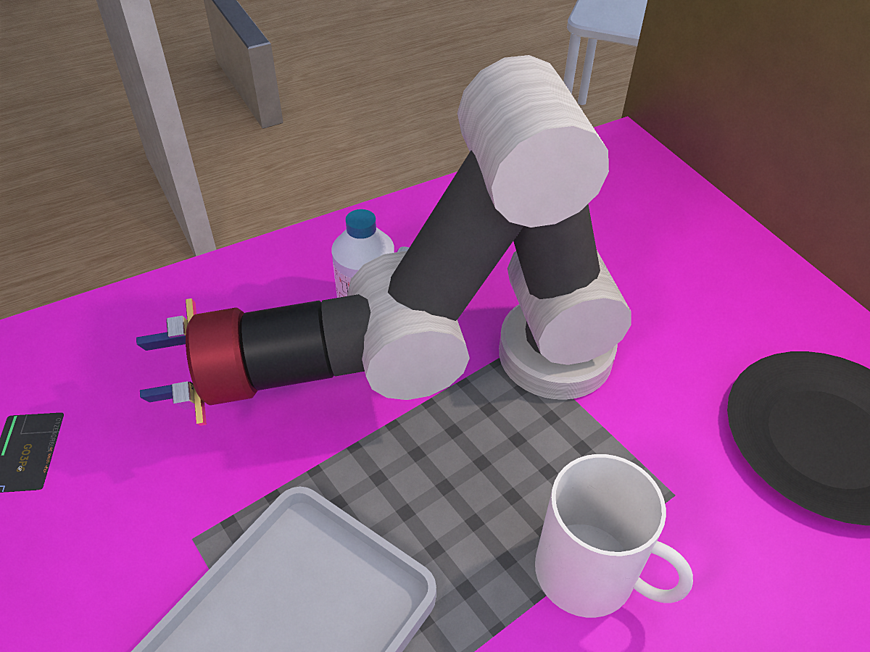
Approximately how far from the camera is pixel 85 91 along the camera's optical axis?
8.529 ft

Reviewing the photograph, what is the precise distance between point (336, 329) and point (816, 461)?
1.534 feet

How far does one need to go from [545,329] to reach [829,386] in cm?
32.0

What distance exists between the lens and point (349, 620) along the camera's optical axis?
2.049 ft

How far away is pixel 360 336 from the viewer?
0.66 m

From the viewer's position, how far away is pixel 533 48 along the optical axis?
9.283ft

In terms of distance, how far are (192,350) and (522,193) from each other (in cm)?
30.3

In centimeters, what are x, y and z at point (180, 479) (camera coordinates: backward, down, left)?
(-71.3, 14.2, 23.5)

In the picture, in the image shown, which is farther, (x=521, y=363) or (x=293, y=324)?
(x=521, y=363)

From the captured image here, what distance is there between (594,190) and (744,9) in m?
0.45

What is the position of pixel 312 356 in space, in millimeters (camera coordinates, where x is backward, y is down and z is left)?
(-658, 26, 104)

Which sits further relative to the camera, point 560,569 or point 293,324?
point 293,324

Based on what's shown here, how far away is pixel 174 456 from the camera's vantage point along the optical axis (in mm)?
729

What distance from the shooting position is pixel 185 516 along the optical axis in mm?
688

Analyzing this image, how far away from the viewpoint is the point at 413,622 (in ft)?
1.99

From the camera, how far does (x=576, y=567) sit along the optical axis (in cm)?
57.6

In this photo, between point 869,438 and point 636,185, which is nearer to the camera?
point 869,438
